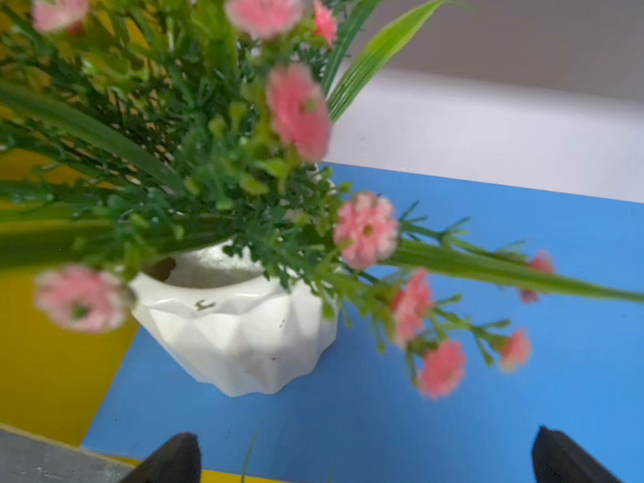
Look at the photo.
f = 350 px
In the end effector's frame, what is the left/right and up/down move toward the white faceted pot at (235, 338)?
Options: 0.046 m to the left, 0.005 m up | 0.046 m to the right, 0.005 m up
=> 0.046 m to the left, 0.005 m up
Give the depth of the white faceted pot at (235, 338) relative to the camera.
Options: 0.127 m | 0.377 m | 0.219 m | 0.649 m
=> 0.127 m
